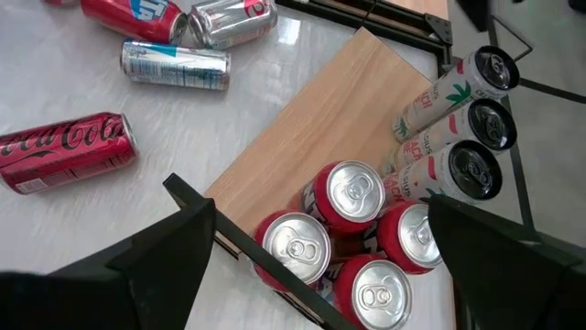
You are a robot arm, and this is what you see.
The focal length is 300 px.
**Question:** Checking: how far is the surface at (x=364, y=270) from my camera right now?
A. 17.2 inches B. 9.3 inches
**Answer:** B

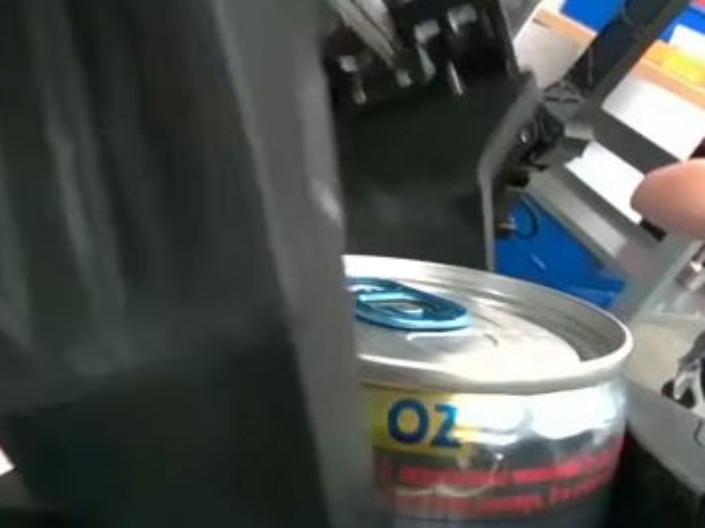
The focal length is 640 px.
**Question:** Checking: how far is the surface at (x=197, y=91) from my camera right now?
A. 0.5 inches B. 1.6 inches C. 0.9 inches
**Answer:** B

